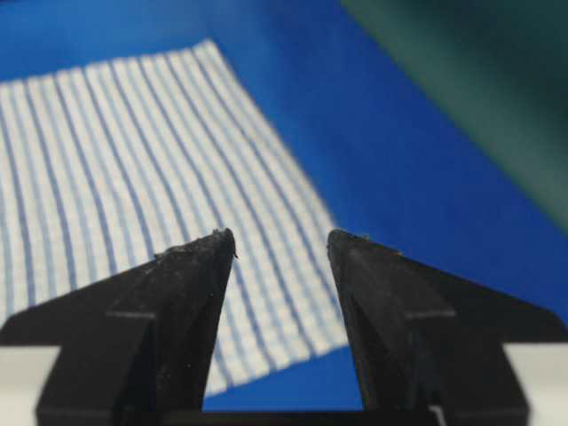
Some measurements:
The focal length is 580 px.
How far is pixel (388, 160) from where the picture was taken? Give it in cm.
49.7
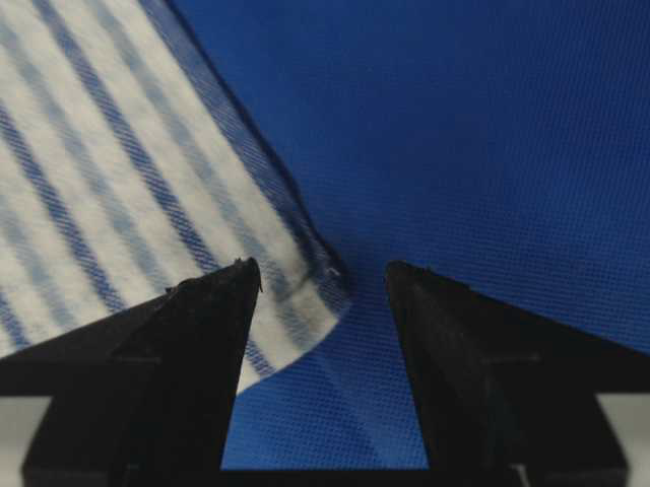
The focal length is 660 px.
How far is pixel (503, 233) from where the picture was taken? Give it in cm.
19.3
